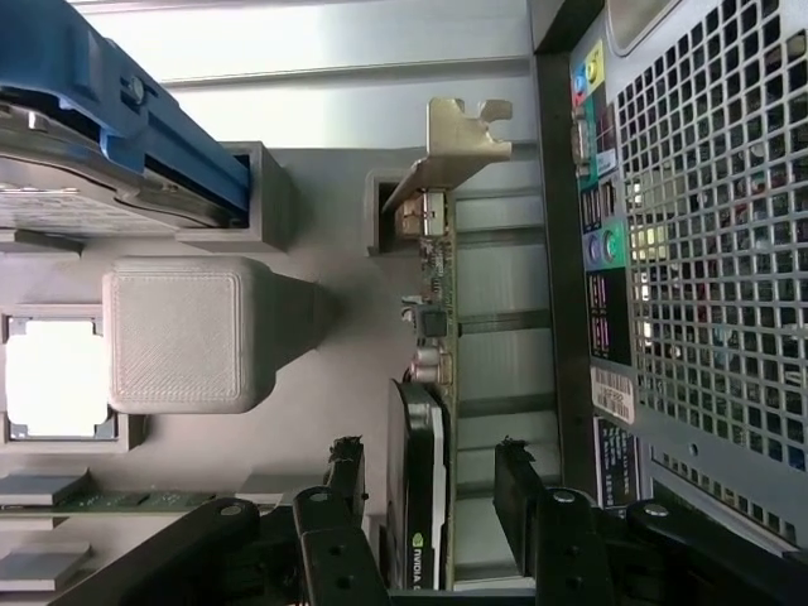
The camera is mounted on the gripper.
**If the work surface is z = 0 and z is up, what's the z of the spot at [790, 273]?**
It's 5.1 in up.

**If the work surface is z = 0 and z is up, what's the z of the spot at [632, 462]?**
Its height is 0.8 in.

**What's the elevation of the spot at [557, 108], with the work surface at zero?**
Its height is 0.7 in.

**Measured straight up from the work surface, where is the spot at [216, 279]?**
It's 5.6 in up.

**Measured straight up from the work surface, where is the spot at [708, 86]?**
It's 4.2 in up.

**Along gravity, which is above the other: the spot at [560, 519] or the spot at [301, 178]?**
The spot at [560, 519] is higher.

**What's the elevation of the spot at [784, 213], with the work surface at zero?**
Its height is 5.1 in.

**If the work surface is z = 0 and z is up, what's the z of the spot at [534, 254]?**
It's 0.0 in up.

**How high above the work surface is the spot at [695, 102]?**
Its height is 3.9 in.

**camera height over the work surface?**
The camera is at 9.1 in.

